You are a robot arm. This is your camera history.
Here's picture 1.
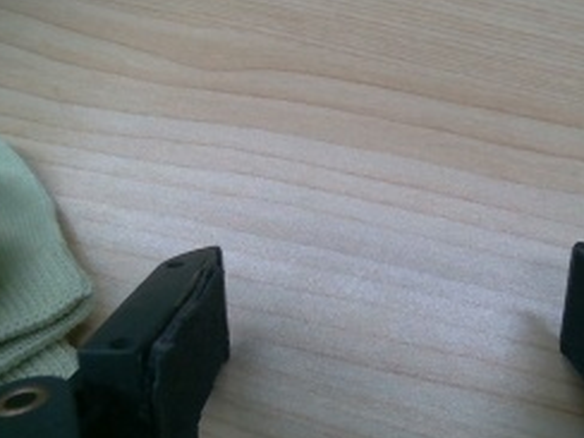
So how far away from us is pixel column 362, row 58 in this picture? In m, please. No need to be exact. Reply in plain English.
Along the camera's viewing axis, pixel column 362, row 58 is 0.15 metres out.
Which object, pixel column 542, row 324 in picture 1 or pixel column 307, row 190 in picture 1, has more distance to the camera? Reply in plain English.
Measured from the camera, the farther of pixel column 542, row 324 in picture 1 and pixel column 307, row 190 in picture 1 is pixel column 307, row 190 in picture 1.
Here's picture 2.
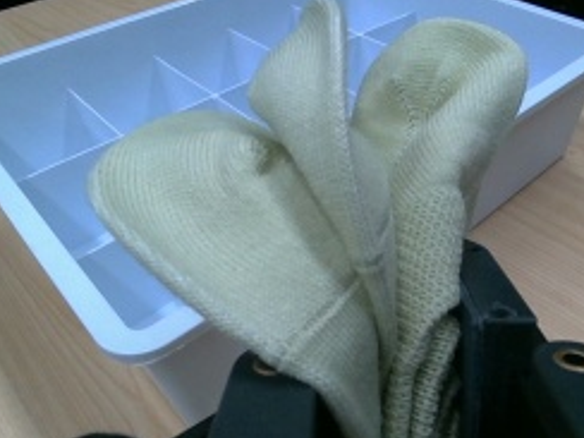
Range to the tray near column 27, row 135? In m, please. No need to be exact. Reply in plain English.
Along the camera's viewing axis, the tray near column 27, row 135 is 0.33 metres out.
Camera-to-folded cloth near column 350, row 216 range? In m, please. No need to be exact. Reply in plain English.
The camera's distance to the folded cloth near column 350, row 216 comes out to 0.07 metres.
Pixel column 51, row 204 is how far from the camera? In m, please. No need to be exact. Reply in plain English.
The distance from the camera to pixel column 51, row 204 is 0.28 metres.
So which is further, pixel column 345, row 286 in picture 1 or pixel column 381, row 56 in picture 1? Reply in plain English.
For pixel column 345, row 286 in picture 1 versus pixel column 381, row 56 in picture 1, the deeper object is pixel column 381, row 56 in picture 1.
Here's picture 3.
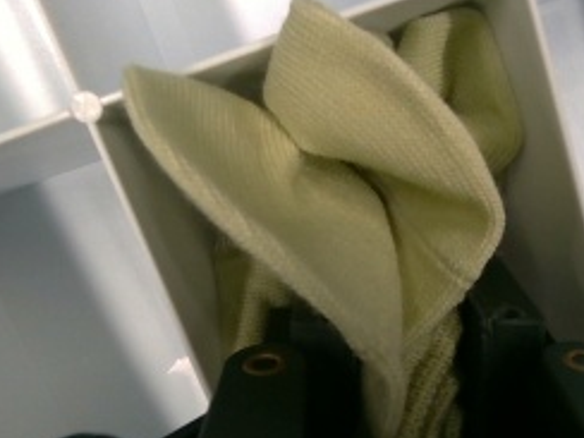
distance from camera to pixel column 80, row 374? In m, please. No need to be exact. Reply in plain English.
From where the picture was taken, pixel column 80, row 374 is about 0.13 metres away.
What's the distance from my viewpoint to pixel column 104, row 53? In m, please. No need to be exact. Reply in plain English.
The depth of pixel column 104, row 53 is 0.12 metres.
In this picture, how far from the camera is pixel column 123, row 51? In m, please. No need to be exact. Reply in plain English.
Relative to the camera, pixel column 123, row 51 sits at a depth of 0.12 metres.
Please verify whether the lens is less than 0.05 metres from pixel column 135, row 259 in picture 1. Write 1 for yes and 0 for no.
0
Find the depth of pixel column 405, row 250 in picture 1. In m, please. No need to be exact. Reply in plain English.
The estimated depth of pixel column 405, row 250 in picture 1 from the camera is 0.12 metres.
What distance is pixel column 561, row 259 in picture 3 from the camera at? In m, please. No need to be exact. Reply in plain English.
The z-distance from the camera to pixel column 561, row 259 in picture 3 is 0.08 metres.
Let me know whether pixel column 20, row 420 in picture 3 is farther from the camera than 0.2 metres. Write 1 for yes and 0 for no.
0
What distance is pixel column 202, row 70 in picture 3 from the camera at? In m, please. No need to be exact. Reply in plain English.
Measured from the camera, pixel column 202, row 70 in picture 3 is 0.06 metres away.
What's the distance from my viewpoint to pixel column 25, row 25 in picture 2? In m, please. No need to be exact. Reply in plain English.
Measured from the camera, pixel column 25, row 25 in picture 2 is 0.58 metres away.
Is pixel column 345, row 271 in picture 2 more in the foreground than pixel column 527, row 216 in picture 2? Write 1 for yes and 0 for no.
1
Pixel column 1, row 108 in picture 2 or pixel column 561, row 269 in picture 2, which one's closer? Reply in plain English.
Out of pixel column 561, row 269 in picture 2 and pixel column 1, row 108 in picture 2, closest to the camera is pixel column 561, row 269 in picture 2.
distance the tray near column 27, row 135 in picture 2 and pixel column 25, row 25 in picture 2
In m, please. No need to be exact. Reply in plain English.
Measured in 3D, the distance from the tray near column 27, row 135 in picture 2 to pixel column 25, row 25 in picture 2 is 0.31 metres.
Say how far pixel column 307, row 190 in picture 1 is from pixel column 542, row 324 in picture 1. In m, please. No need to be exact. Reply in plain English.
The straight-line distance between pixel column 307, row 190 in picture 1 and pixel column 542, row 324 in picture 1 is 0.06 metres.
